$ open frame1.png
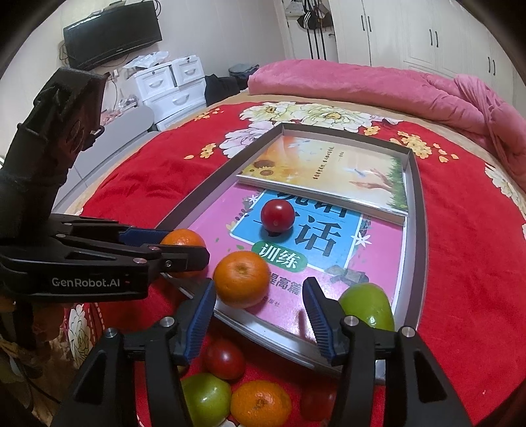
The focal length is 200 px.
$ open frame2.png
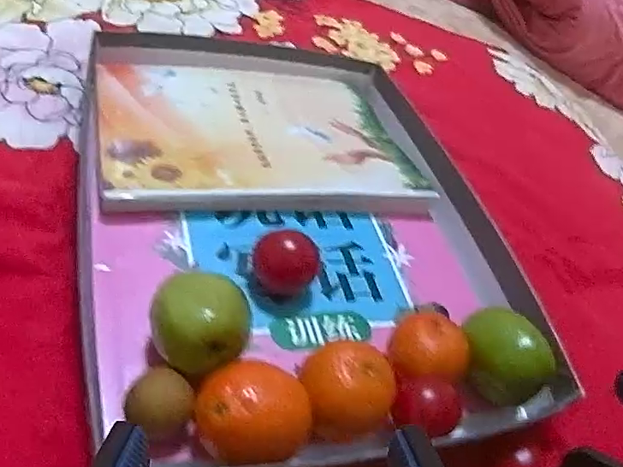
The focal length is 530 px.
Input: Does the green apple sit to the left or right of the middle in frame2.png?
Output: Left
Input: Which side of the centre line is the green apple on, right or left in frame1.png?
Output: Right
